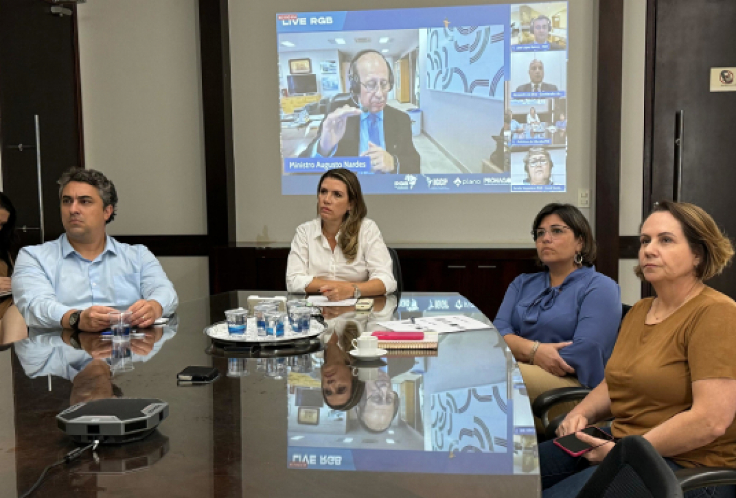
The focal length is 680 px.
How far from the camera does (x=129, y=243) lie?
5.21 meters

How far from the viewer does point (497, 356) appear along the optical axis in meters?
1.94

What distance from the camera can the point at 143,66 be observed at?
5.11 m

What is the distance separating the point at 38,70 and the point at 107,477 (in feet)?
14.9

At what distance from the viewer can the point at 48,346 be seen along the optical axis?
2.16m

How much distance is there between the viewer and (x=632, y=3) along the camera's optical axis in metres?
4.66

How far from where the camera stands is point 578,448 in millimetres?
1733

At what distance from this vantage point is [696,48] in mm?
4609

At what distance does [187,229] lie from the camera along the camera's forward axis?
5184 millimetres

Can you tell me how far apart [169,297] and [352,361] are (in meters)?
1.12

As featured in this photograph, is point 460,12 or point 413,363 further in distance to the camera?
point 460,12

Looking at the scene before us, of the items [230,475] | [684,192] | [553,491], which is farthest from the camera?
[684,192]

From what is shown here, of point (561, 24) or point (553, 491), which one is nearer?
point (553, 491)

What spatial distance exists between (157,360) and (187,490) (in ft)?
3.04

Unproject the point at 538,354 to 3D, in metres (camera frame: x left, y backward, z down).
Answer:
(-0.66, -2.62, 0.40)

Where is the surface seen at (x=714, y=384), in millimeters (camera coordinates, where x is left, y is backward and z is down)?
(-828, -1630, 323)

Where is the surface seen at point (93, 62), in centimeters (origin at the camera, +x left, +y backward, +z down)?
(208, -516, -141)

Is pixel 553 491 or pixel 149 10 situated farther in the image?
pixel 149 10

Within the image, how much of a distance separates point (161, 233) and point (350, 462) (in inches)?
172

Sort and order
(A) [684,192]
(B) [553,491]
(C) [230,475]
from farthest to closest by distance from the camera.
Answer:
1. (A) [684,192]
2. (B) [553,491]
3. (C) [230,475]

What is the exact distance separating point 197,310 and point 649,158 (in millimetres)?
3384

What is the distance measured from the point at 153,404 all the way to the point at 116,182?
423 cm

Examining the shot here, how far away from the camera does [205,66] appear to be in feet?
16.1
